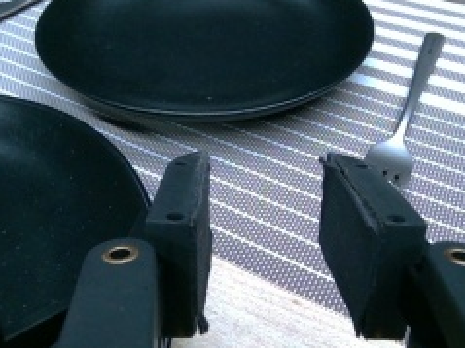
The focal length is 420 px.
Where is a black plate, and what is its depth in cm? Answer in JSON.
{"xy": [191, 35], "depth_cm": 28.9}
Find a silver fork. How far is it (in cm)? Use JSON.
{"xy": [390, 158], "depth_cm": 21.7}
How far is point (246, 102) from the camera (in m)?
0.228
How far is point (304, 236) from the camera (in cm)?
18.8
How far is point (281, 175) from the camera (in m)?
0.212
